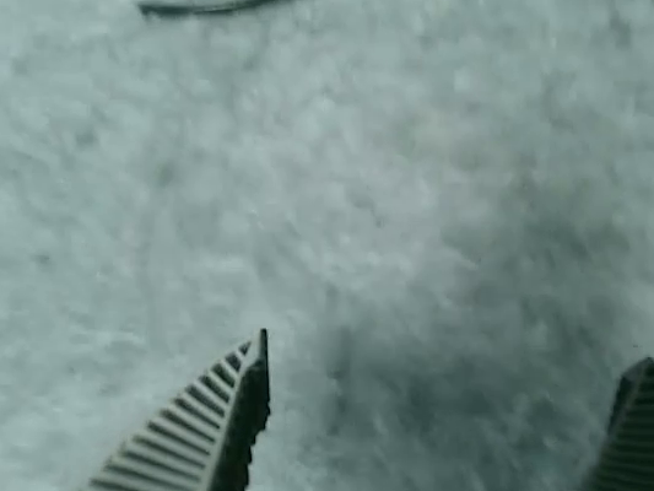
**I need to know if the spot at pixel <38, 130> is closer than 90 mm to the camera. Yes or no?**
No.

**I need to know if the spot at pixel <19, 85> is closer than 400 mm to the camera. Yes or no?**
Yes.

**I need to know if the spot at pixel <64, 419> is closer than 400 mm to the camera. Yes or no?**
Yes.

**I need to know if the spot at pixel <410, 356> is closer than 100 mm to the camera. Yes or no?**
No.

